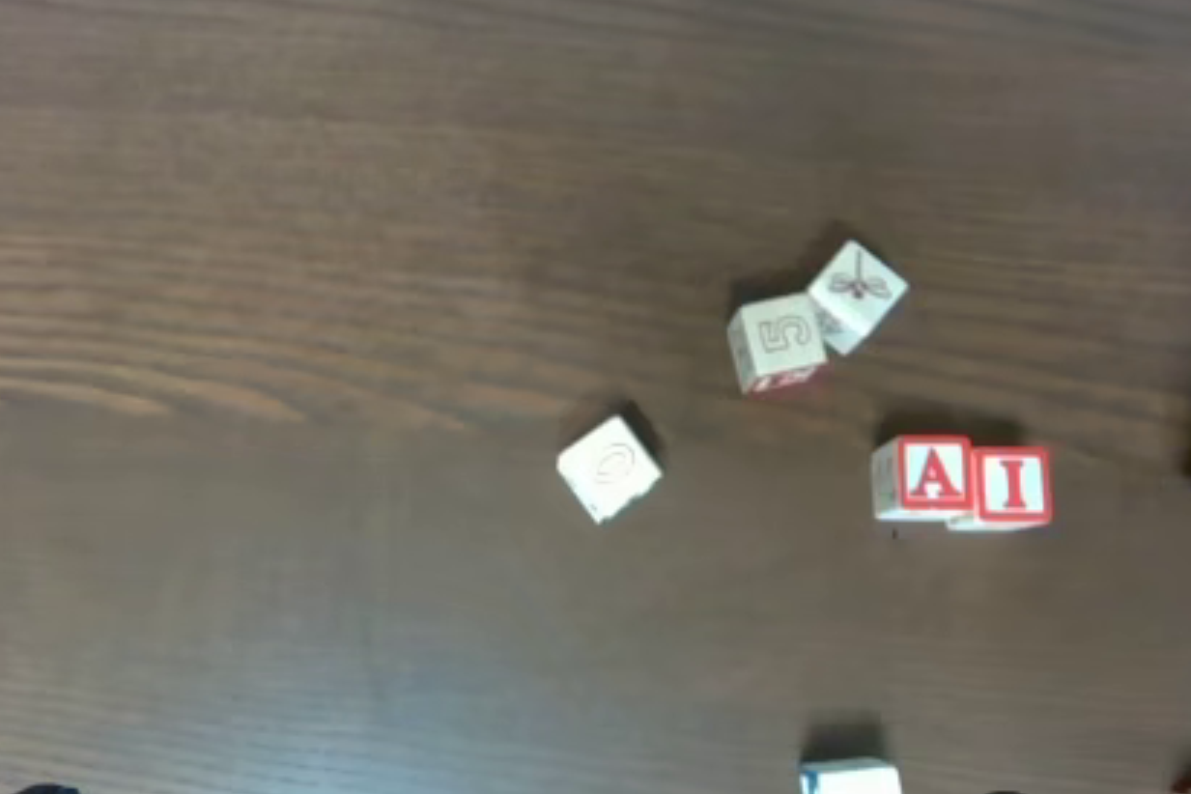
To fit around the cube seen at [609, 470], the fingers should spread 3.3 cm.
